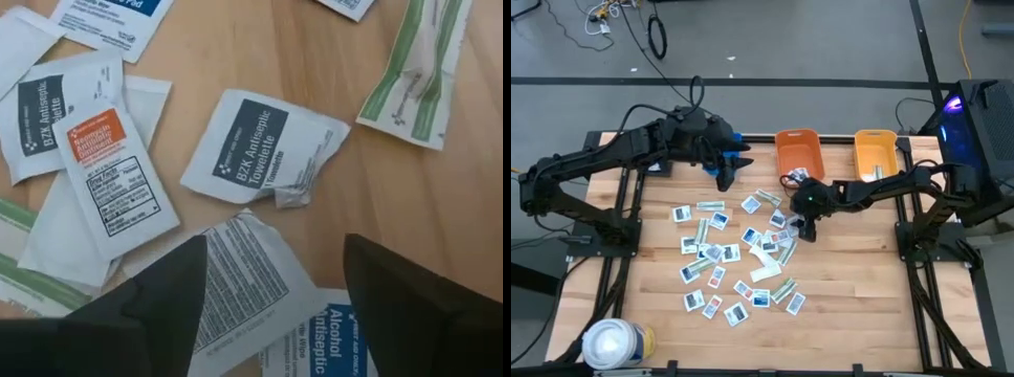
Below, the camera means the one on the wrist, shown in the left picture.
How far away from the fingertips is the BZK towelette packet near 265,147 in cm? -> 4.3 cm from the fingertips.
